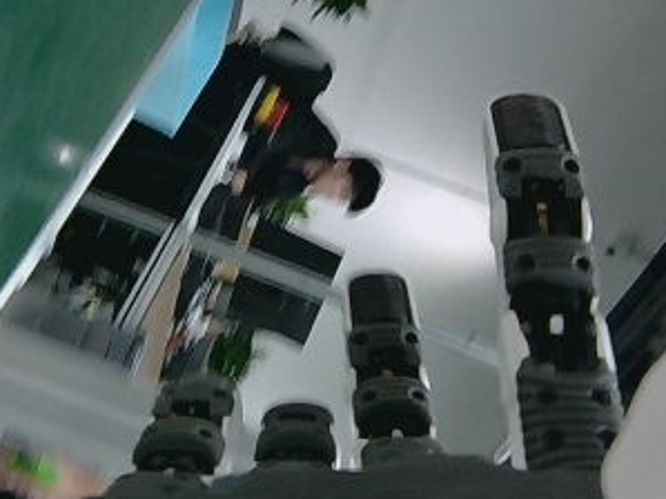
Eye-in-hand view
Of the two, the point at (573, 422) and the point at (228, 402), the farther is the point at (228, 402).
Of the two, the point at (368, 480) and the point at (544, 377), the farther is the point at (544, 377).
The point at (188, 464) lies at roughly 19.4 centimetres from the camera.
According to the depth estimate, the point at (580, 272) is 19.1 centimetres from the camera.
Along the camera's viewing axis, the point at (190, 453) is 19.5 centimetres out.
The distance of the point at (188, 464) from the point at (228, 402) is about 3.5 centimetres.
